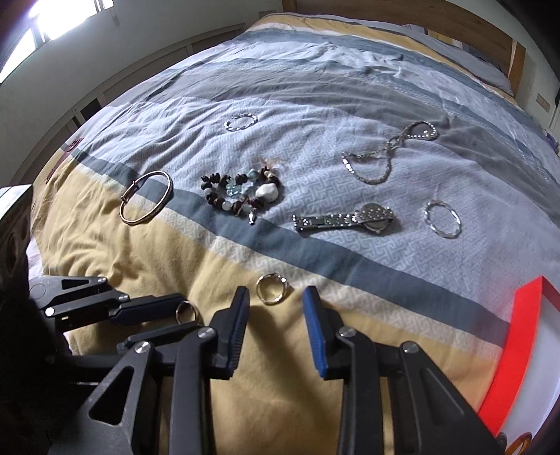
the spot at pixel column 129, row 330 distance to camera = 4.7 in
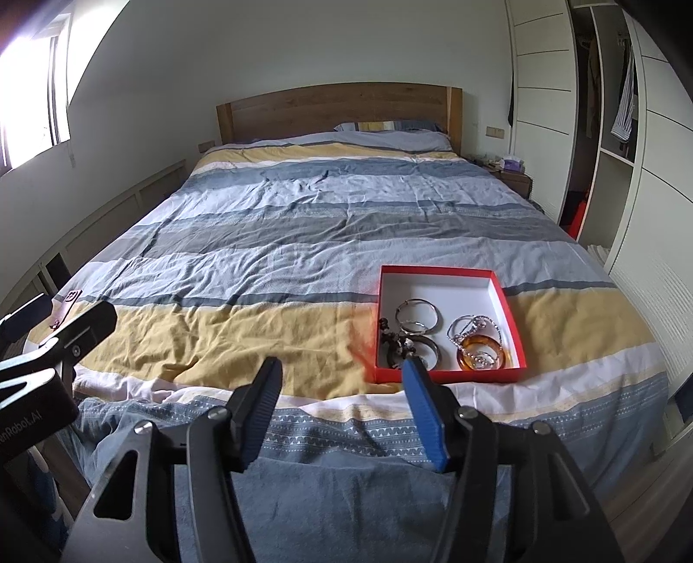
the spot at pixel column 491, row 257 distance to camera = 19.9 in
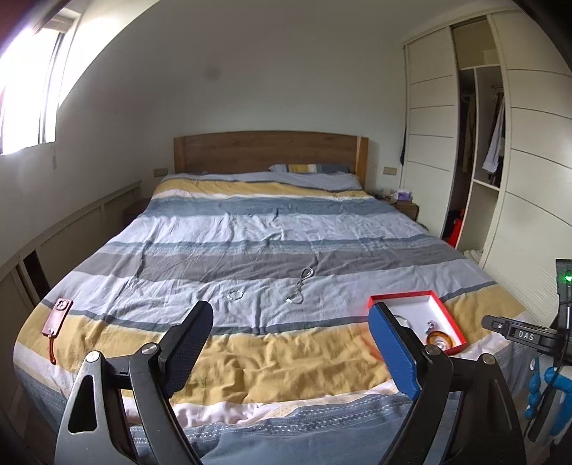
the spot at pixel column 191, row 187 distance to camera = 57.9 in
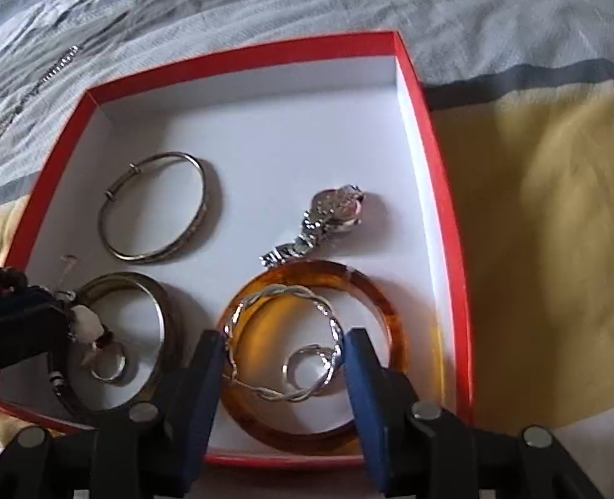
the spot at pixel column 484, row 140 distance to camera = 7.0 in
